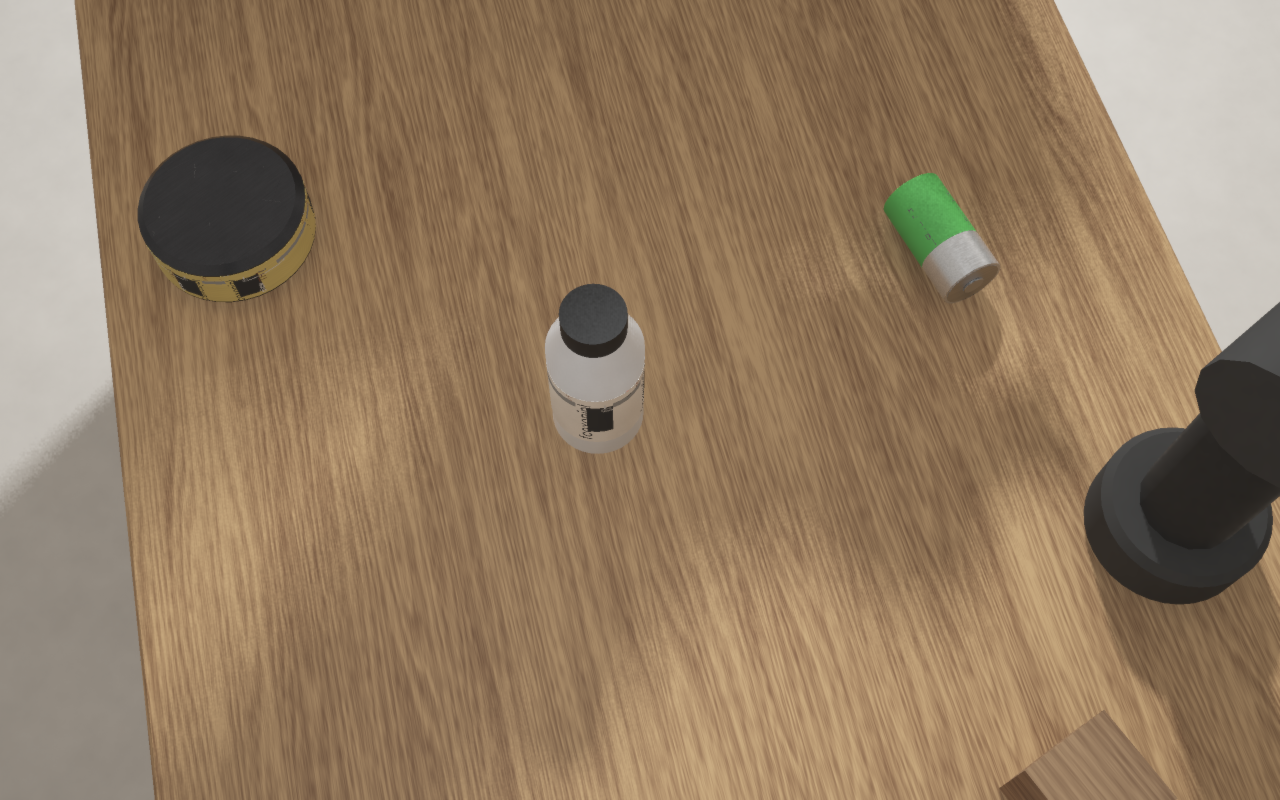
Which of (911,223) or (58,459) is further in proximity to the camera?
(58,459)

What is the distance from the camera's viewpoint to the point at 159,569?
658 mm

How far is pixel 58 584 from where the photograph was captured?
1.325 metres

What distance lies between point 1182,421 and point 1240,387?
0.196 meters

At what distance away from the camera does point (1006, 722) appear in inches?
24.80

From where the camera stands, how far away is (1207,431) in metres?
0.563

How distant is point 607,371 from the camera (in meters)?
0.613

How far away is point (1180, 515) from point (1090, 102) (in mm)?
275

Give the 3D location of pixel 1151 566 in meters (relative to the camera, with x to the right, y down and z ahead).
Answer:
(0.232, 0.075, 0.627)

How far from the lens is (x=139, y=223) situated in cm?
70.1

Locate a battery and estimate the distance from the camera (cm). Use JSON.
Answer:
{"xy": [941, 238], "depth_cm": 70.2}

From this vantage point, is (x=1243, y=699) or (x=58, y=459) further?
(x=58, y=459)

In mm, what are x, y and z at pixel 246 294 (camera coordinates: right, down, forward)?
(-202, -54, 710)

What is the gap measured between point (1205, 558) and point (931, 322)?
0.178m

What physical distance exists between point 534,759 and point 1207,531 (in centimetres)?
31.4

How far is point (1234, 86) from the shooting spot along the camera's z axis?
5.193 feet

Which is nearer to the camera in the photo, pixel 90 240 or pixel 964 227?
pixel 964 227

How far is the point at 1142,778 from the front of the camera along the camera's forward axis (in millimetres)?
576
